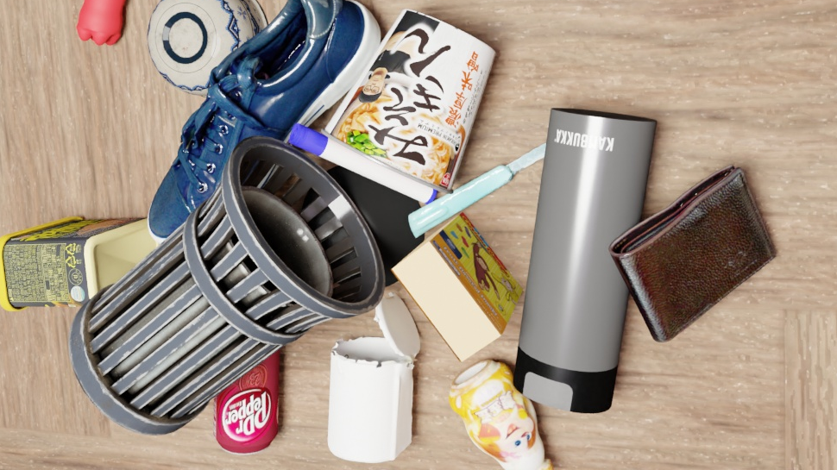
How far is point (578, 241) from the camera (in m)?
0.609
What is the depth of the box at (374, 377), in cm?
72.4
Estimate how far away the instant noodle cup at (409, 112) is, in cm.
66.6
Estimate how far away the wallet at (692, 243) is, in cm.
61.3
